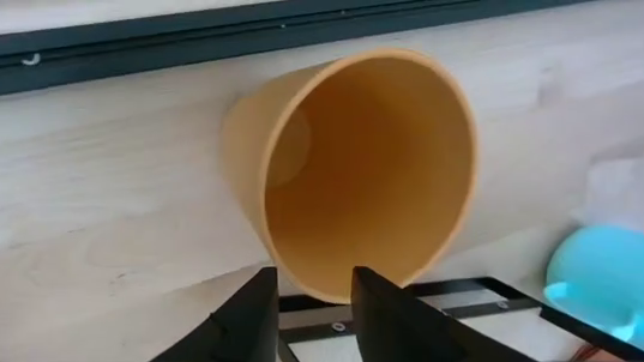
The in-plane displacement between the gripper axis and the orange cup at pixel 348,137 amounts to 2 cm right and 3 cm up.
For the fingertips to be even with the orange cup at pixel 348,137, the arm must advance 9 cm.
